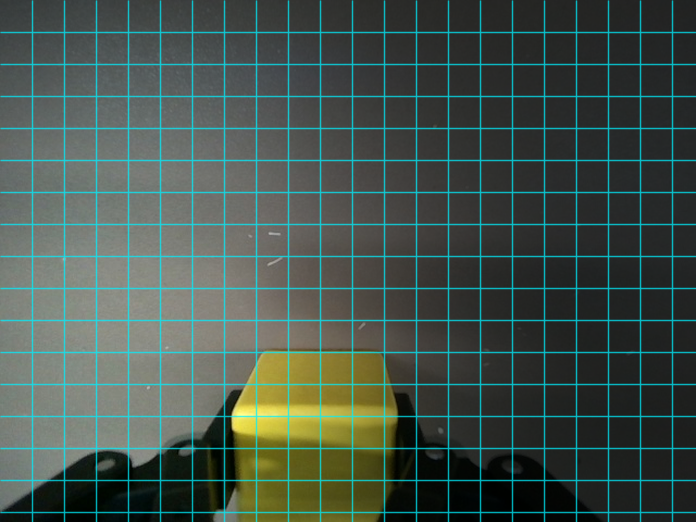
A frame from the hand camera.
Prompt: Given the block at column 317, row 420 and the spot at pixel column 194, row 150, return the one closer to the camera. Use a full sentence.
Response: Of the spot at pixel column 194, row 150 and the block at column 317, row 420, the one nearer the lens is the block at column 317, row 420.

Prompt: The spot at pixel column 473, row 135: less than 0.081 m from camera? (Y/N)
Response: N

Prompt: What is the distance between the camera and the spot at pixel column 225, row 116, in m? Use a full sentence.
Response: The picture puts the spot at pixel column 225, row 116 at a depth of 0.150 m.

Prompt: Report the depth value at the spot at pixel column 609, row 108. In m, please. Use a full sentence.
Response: The range from the camera to the spot at pixel column 609, row 108 is 0.148 m.

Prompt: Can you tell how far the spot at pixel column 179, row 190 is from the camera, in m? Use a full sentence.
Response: The scene depth at the spot at pixel column 179, row 190 is 0.156 m.

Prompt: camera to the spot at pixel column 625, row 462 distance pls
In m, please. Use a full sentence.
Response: The distance from the camera to the spot at pixel column 625, row 462 comes out to 0.178 m.

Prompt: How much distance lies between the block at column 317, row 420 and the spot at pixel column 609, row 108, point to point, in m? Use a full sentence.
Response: The spot at pixel column 609, row 108 lies at a distance from the block at column 317, row 420 of about 0.147 m.

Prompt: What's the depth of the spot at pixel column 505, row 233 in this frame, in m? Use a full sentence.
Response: From the viewpoint of this photo, the spot at pixel column 505, row 233 is 0.158 m away.

